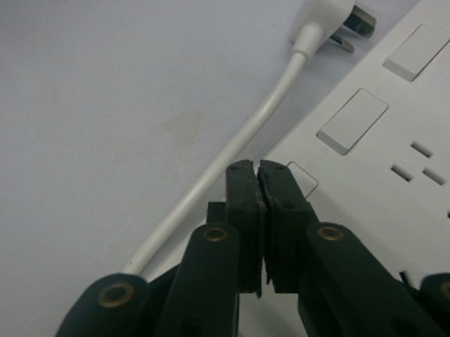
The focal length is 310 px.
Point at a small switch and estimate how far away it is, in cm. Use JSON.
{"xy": [422, 45], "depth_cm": 13.1}
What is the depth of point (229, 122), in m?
0.16
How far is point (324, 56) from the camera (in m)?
0.17
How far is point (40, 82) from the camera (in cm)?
18.5
